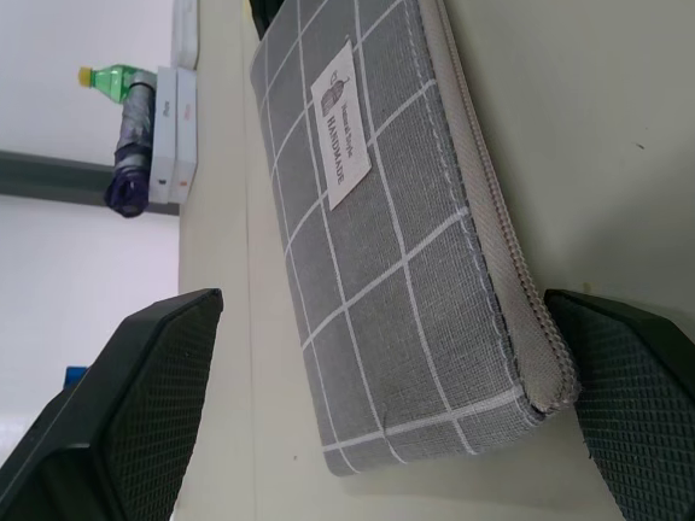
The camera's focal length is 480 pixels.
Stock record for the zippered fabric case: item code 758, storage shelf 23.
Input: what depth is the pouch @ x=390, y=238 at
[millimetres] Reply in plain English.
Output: The z-distance from the camera to the pouch @ x=390, y=238 is 134 mm.
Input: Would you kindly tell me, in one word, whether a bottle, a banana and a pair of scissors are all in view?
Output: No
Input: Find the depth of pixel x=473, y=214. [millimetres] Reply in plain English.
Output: From the lens, pixel x=473, y=214 is about 107 mm away.
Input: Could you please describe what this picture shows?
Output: A grey fabric case with a white grid pattern and a zipper lies on a pale surface between two black gripper fingers, with a green bottle, a dark rolled item and white boxes in the background.
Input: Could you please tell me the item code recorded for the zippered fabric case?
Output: The recorded item code is 758.
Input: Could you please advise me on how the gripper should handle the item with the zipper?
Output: Grip it gently but firmly across its sides, since it looks soft and could deform or slip.
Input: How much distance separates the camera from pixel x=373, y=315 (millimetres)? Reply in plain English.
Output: Measured from the camera, pixel x=373, y=315 is 143 mm away.
